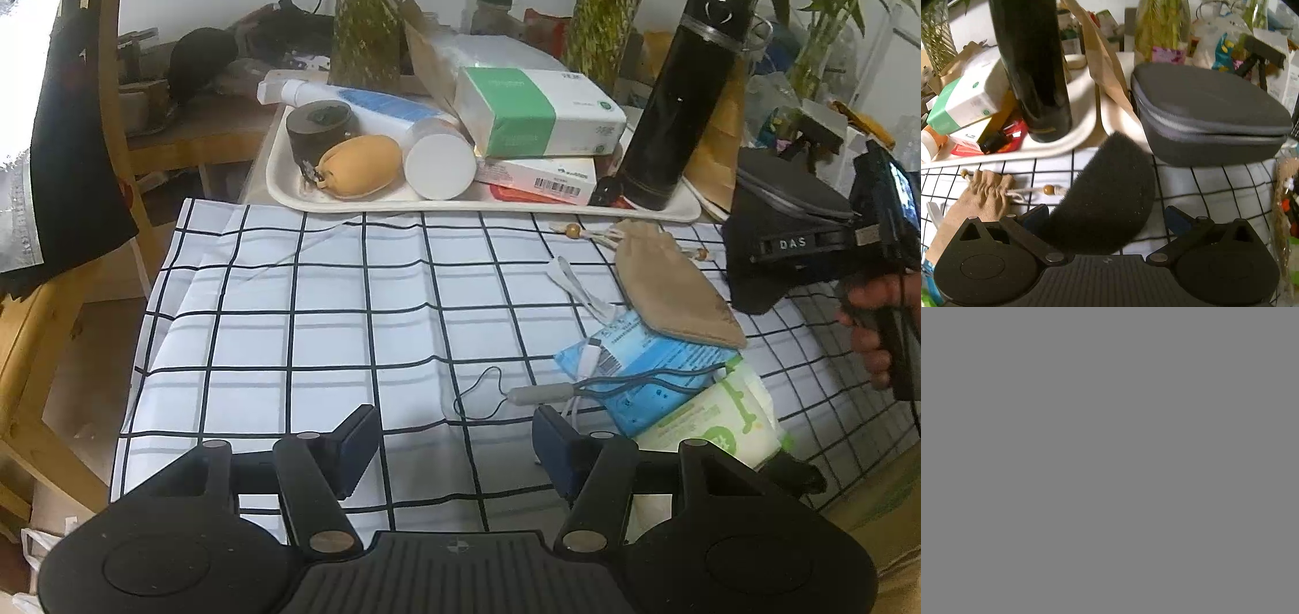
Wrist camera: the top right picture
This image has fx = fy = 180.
camera distance the point at 991,165 minus the grey case seen at 1209,114 - 0.07 m.
closer to camera (the black flask seen at 1032,66 vs the point at 1005,143) - The black flask seen at 1032,66.
front-most of the point at 1195,201, the point at 1062,165 - The point at 1195,201.
